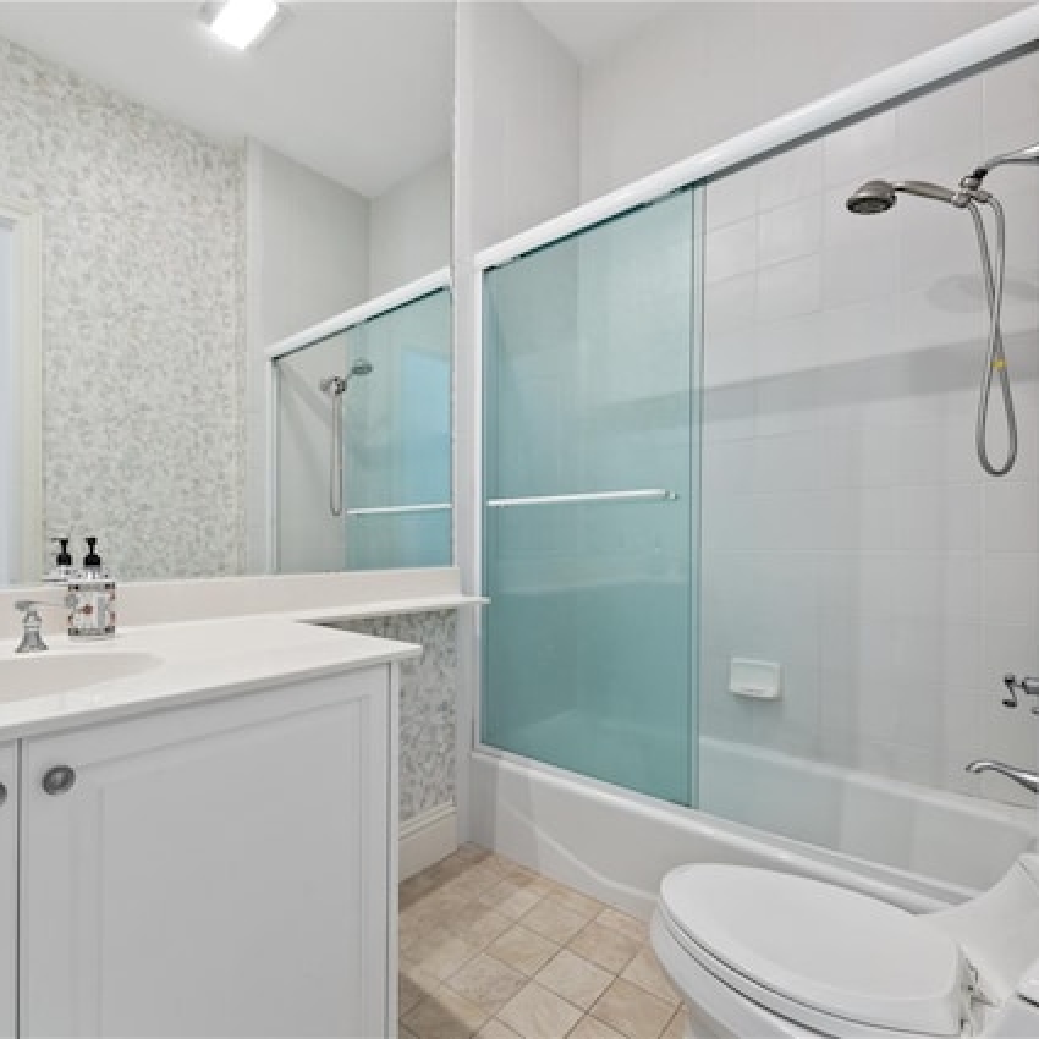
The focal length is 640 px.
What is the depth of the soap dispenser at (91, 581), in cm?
109.0
